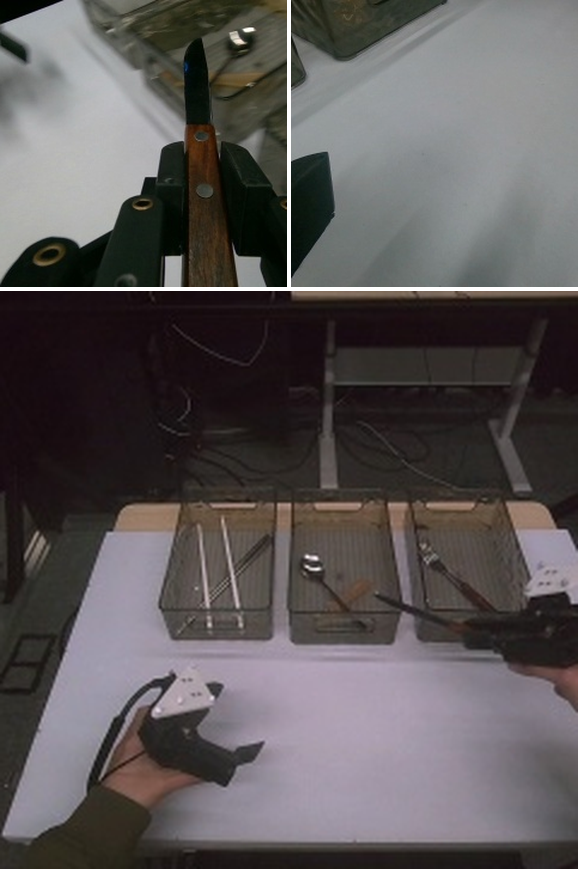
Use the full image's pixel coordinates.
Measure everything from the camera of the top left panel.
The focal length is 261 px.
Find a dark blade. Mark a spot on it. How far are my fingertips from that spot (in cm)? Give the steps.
Where the fingertips would meet: at (196, 158), depth ≈ 11.2 cm
Dark blade: at (196, 84), depth ≈ 13.4 cm
Forward = object depth - fingertip depth = 13.4 - 11.2 = 2.2 cm
Right of the fingertips ≈ 0.2 cm
Down from the fingertips ≈ -3.7 cm
Straight-line distance = √(forward² + right² + down²) = √(2.2² + 0.2² + (-3.7)²) = 4.3 cm
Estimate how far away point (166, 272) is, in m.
0.199
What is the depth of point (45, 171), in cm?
26.8
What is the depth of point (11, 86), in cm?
36.5
